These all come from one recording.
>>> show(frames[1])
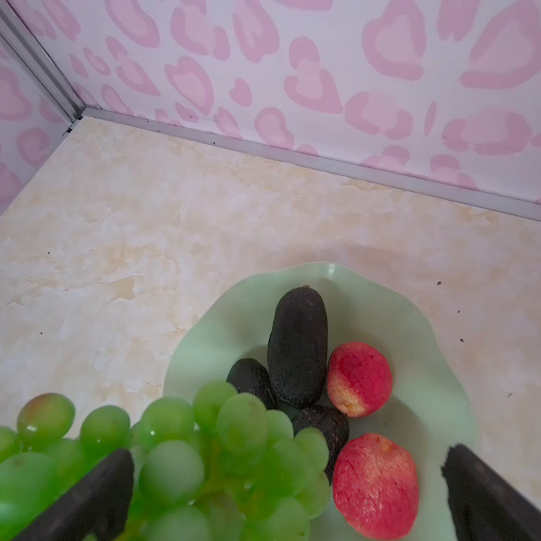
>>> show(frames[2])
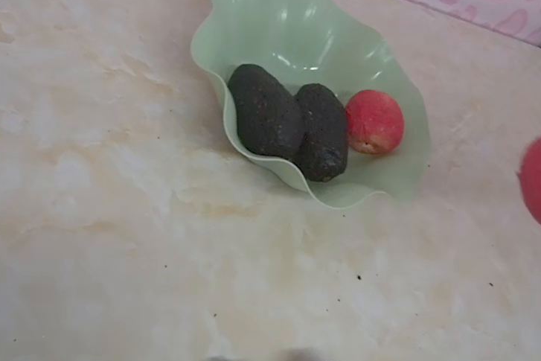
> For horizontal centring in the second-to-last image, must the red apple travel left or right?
Left
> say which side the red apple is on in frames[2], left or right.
Right
